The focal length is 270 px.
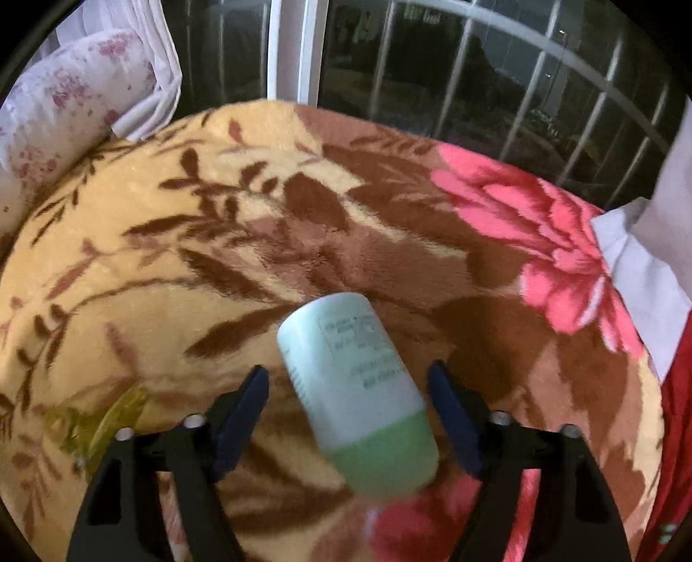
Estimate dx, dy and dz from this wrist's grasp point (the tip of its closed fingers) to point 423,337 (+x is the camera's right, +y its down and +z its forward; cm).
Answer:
(4.2, -1.5, 1.9)

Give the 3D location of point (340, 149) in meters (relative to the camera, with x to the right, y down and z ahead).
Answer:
(-0.009, -0.155, 0.242)

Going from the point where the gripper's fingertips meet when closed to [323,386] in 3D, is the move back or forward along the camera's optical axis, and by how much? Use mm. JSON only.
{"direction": "back", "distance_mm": 37}

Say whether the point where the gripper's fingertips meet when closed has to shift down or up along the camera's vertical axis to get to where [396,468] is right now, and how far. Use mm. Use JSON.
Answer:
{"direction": "down", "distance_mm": 22}

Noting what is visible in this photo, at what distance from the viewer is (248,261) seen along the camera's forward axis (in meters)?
0.16

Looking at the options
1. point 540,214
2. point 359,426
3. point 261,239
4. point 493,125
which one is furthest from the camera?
point 493,125

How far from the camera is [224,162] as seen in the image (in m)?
0.21

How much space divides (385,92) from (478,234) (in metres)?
0.30

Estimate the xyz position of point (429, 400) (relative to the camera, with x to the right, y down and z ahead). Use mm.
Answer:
(42, 52, 127)

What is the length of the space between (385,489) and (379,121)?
1.498 ft

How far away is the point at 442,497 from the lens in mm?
98

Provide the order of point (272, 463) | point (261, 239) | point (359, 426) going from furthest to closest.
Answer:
point (261, 239) > point (272, 463) > point (359, 426)

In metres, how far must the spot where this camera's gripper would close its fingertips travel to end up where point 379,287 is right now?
0.06

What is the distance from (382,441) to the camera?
0.08 meters

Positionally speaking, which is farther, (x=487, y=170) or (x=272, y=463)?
(x=487, y=170)

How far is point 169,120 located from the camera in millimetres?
280

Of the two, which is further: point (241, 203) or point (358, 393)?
point (241, 203)

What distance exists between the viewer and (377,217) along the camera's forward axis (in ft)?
0.63

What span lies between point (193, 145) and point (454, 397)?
13.19 inches

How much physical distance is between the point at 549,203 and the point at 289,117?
298 mm

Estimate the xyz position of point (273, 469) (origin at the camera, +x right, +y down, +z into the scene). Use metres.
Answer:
(-0.035, 0.078, 0.101)

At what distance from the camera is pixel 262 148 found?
228 mm

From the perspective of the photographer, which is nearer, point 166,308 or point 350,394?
point 350,394

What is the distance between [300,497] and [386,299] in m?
0.12

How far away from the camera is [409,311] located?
0.16m

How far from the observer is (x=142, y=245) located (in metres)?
0.16
